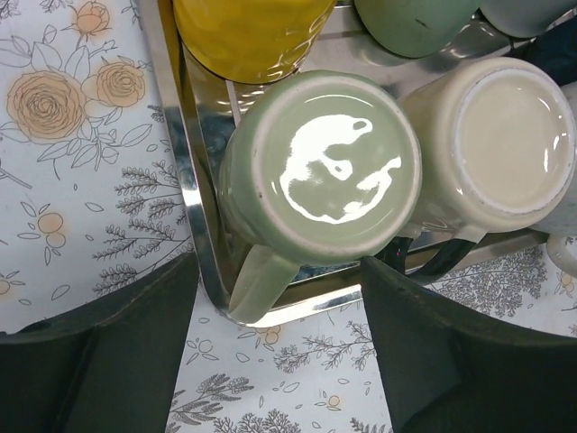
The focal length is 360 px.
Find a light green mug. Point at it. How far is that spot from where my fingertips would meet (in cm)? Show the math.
Where the fingertips would meet: at (278, 262), depth ≈ 14.9 cm
Light green mug: at (319, 179), depth ≈ 13.8 cm
Ahead = object depth - fingertip depth = 13.8 - 14.9 = -1.1 cm
Right of the fingertips ≈ 1.6 cm
Down from the fingertips ≈ -3.3 cm
Straight-line distance = √(ahead² + right² + down²) = √((-1.1)² + 1.6² + (-3.3)²) = 3.8 cm
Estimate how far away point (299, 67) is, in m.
0.23
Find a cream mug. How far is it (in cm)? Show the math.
Pixel: (493, 124)
Edge pixels: (423, 87), (504, 231)
Span in pixels = √((504 - 423)² + (231 - 87)²) = 165 px
Actual span ≈ 8.0 cm
Depth = focal length · actual span / span in pixels = 360 · 8.0 / 165 = 17.5 cm
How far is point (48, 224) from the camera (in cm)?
19.6
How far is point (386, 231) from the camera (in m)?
0.14
